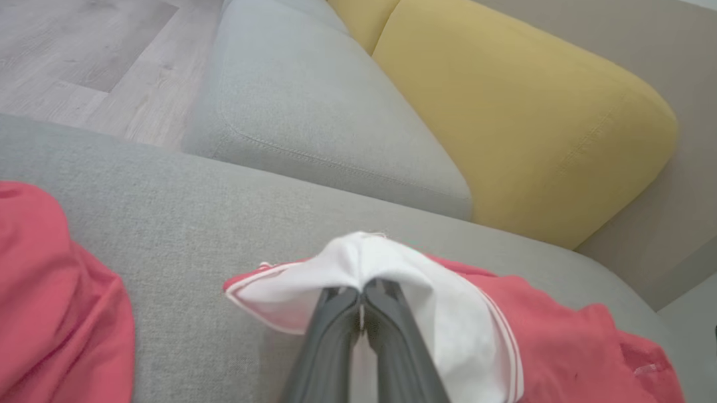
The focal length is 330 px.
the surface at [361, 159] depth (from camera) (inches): 22.5
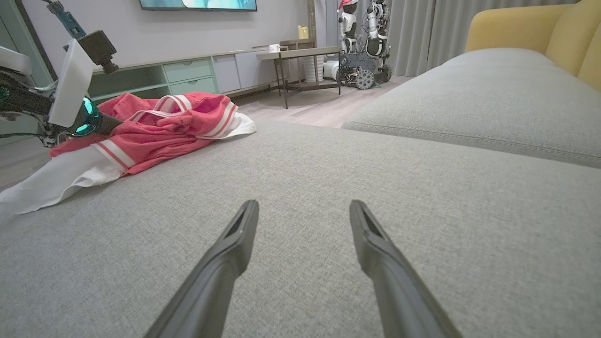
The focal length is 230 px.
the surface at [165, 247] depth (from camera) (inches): 6.3
